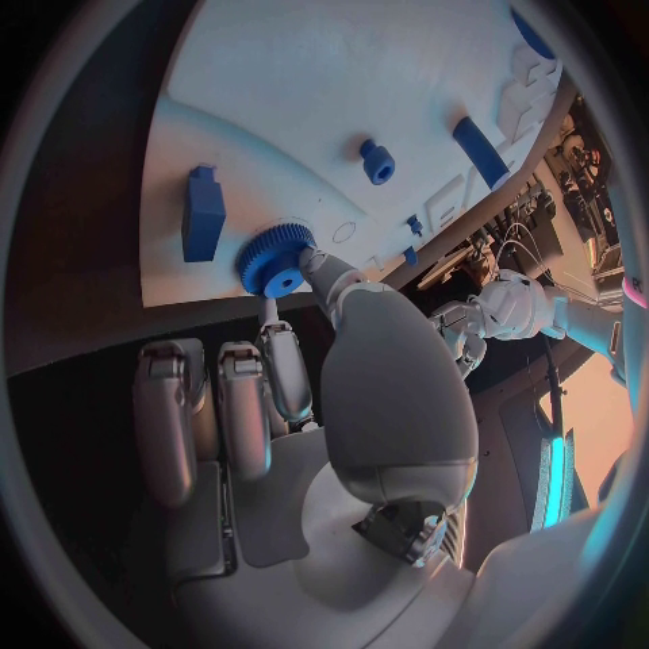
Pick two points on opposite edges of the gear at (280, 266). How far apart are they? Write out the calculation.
Actual span ≈ 4.6 cm
Edge pixels: (263, 231), (292, 289)
Span in the image = √((292 - 263)² + (289 - 231)²) = 65 px
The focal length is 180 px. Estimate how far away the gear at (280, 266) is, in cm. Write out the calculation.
Depth = focal length · actual span / span in the image = 180 · 4.6 / 65 = 12.7 cm
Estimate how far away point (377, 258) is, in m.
0.234
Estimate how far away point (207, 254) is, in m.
0.062
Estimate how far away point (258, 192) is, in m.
0.079
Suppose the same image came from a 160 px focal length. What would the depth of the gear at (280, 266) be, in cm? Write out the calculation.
Depth = focal length · actual span / span in the image = 160 · 4.6 / 65 = 11.3 cm
